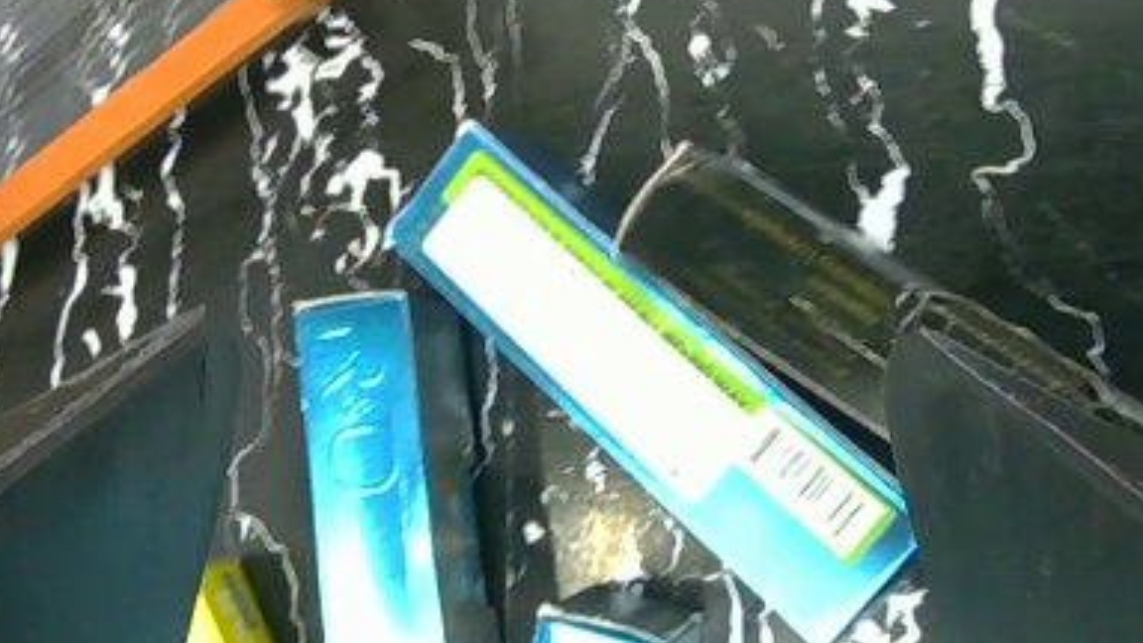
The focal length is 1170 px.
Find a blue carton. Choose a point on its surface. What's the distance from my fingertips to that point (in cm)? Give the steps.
Where the fingertips would meet: at (548, 358), depth ~ 14.9 cm
Blue carton: at (784, 504), depth ~ 32.3 cm
Ahead = object depth - fingertip depth = 32.3 - 14.9 = 17.4 cm
Right of the fingertips ~ 6.3 cm
Down from the fingertips ~ 6.3 cm
Distance = sqrt(ahead**2 + right**2 + down**2) = sqrt(17.4**2 + 6.3**2 + 6.3**2) = 19.5 cm
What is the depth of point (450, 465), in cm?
37.9
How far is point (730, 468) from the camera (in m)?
0.330
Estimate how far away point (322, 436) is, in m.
0.369
